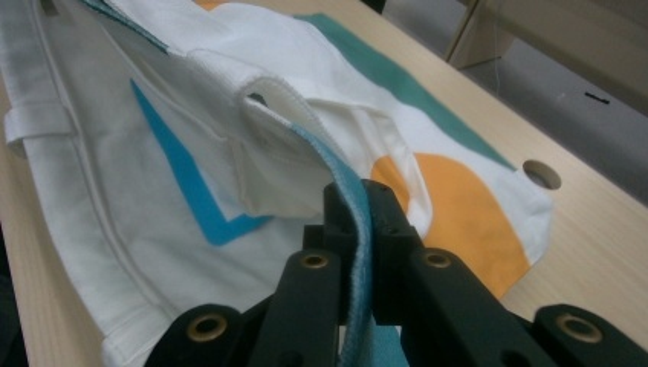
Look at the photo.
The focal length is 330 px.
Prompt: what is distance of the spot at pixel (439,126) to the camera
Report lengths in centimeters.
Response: 43.1cm.

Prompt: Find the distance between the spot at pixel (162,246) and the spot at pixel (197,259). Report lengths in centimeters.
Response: 2.7cm.

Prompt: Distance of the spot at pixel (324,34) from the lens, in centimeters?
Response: 53.3cm.

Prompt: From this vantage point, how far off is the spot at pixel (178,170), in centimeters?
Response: 27.9cm.

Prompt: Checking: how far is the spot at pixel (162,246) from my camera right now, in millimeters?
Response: 244mm.

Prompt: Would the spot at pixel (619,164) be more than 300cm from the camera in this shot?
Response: No.

